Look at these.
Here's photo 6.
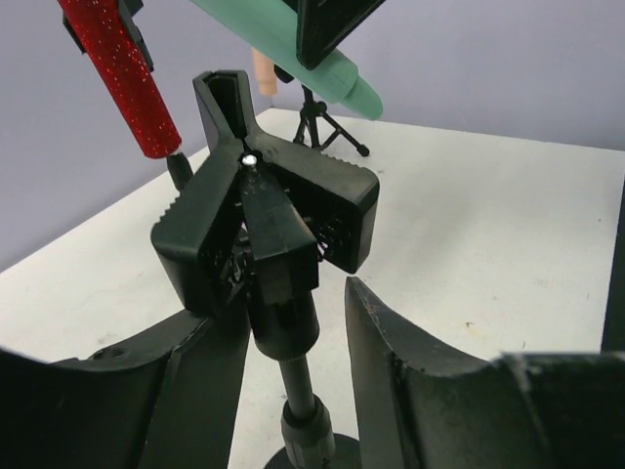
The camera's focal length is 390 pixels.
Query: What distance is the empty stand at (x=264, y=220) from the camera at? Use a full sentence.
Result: Seen from the camera, the empty stand at (x=264, y=220) lies at a depth of 3.6 inches.
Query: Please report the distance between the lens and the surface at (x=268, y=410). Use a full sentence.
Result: Seen from the camera, the surface at (x=268, y=410) lies at a depth of 13.1 inches.
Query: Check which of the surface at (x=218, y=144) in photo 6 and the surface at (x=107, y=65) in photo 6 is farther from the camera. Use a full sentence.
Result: Between the surface at (x=107, y=65) in photo 6 and the surface at (x=218, y=144) in photo 6, the one that lies farther from the camera is the surface at (x=107, y=65) in photo 6.
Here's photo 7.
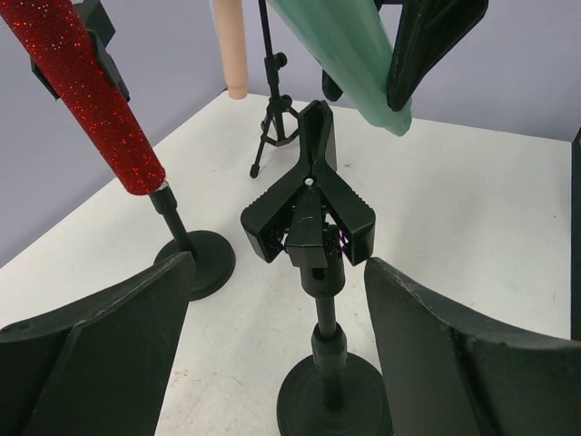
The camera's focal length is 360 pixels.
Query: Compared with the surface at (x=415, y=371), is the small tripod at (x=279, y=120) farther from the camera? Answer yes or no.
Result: Yes.
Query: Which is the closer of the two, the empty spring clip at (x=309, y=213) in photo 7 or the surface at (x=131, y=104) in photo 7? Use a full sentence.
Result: The nearer to the camera, of the empty spring clip at (x=309, y=213) in photo 7 and the surface at (x=131, y=104) in photo 7, is the empty spring clip at (x=309, y=213) in photo 7.
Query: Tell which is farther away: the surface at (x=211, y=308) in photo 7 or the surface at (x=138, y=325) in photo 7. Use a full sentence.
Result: Ranking the surface at (x=211, y=308) in photo 7 and the surface at (x=138, y=325) in photo 7 by depth, the farther comes out as the surface at (x=211, y=308) in photo 7.
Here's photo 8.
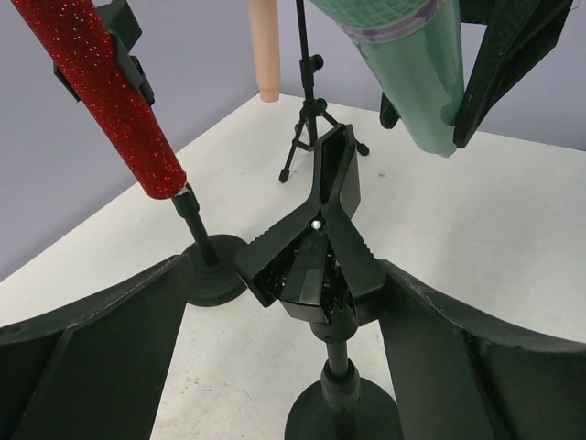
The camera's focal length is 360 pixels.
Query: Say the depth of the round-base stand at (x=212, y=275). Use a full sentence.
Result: From the viewpoint of this photo, the round-base stand at (x=212, y=275) is 17.7 inches away.
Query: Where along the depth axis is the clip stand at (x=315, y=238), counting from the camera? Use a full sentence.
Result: Measured from the camera, the clip stand at (x=315, y=238) is 5.5 inches away.
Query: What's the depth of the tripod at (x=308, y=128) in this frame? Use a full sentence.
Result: Along the camera's viewing axis, the tripod at (x=308, y=128) is 23.9 inches out.
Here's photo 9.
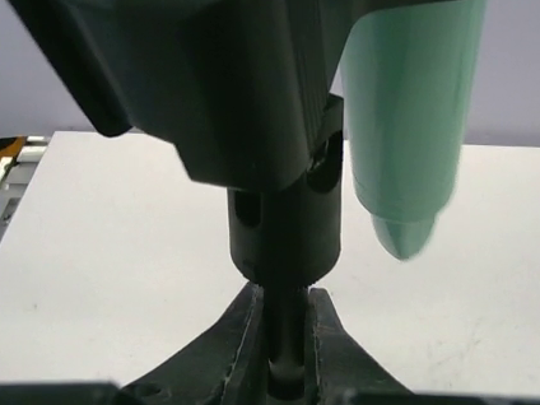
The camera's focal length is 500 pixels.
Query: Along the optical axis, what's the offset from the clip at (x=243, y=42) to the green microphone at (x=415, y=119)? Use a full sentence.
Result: The offset in depth of the green microphone at (x=415, y=119) relative to the clip at (x=243, y=42) is 2.7 inches.
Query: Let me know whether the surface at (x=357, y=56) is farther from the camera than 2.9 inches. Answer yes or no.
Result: Yes.
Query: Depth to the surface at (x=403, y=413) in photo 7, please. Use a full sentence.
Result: The surface at (x=403, y=413) in photo 7 appears at a camera distance of 3.9 inches.
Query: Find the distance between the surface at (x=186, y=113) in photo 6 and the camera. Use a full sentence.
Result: Along the camera's viewing axis, the surface at (x=186, y=113) in photo 6 is 29.9 inches out.
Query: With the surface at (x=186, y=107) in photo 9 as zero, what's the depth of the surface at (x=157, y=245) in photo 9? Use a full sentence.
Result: The surface at (x=157, y=245) in photo 9 is more remote from the camera than the surface at (x=186, y=107) in photo 9 by 12.5 inches.
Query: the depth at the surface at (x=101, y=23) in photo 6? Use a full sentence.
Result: From the lens, the surface at (x=101, y=23) in photo 6 is about 11.2 inches away.
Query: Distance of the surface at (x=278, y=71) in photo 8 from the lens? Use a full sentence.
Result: The picture puts the surface at (x=278, y=71) in photo 8 at a depth of 17.6 inches.
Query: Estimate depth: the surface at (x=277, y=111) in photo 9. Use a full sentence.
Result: In camera coordinates, the surface at (x=277, y=111) in photo 9 has a depth of 2.6 inches.
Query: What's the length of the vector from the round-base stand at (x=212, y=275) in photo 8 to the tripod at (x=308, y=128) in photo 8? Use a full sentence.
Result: The round-base stand at (x=212, y=275) in photo 8 and the tripod at (x=308, y=128) in photo 8 sit about 11.9 inches from each other.
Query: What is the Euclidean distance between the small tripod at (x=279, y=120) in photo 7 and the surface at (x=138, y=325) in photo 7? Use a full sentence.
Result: Between the small tripod at (x=279, y=120) in photo 7 and the surface at (x=138, y=325) in photo 7, the distance is 21.1 inches.
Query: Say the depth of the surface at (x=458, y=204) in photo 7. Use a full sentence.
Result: The camera is separated from the surface at (x=458, y=204) in photo 7 by 19.9 inches.
